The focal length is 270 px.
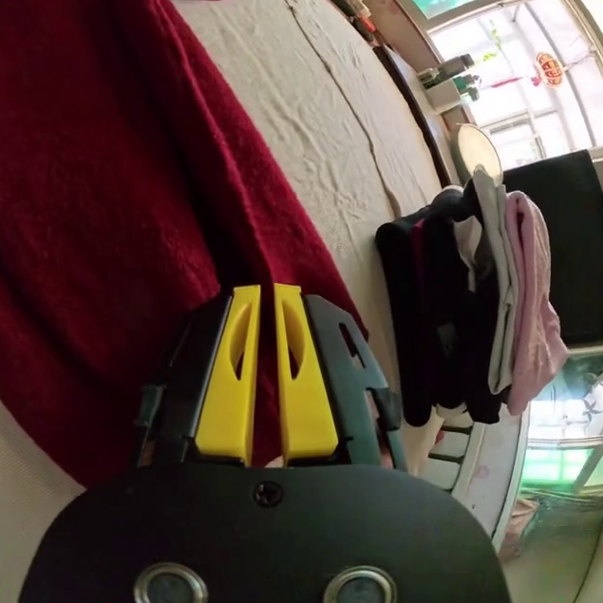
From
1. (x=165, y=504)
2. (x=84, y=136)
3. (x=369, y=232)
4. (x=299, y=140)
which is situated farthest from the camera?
(x=369, y=232)

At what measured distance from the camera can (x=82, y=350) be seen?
11.2cm

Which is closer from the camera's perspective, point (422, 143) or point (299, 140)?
point (299, 140)

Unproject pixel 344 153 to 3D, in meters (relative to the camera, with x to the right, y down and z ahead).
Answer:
(0.070, -0.222, 0.366)

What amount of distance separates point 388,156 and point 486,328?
0.380 metres

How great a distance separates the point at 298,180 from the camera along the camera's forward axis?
284mm

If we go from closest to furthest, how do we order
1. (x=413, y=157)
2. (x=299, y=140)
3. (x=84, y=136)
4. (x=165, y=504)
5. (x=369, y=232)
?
(x=165, y=504) < (x=84, y=136) < (x=299, y=140) < (x=369, y=232) < (x=413, y=157)

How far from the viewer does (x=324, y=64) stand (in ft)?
1.242

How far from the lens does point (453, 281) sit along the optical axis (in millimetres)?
352

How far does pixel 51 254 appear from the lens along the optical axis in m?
0.099

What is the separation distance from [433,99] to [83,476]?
1599mm

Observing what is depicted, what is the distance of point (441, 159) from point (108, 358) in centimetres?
108.2

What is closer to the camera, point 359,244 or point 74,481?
point 74,481

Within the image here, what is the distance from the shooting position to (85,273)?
0.375ft

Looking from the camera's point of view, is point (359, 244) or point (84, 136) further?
point (359, 244)

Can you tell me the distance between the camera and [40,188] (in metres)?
0.091

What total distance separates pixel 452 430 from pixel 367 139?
3.566 ft

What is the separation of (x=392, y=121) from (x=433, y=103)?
2.549ft

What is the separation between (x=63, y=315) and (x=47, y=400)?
0.164 ft

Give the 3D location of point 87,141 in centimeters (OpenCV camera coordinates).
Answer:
(-12.3, -9.6, 10.6)

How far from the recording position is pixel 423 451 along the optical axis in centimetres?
52.1

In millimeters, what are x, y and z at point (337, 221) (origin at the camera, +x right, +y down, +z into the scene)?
(47, -101, 330)

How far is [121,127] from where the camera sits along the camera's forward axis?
0.396ft
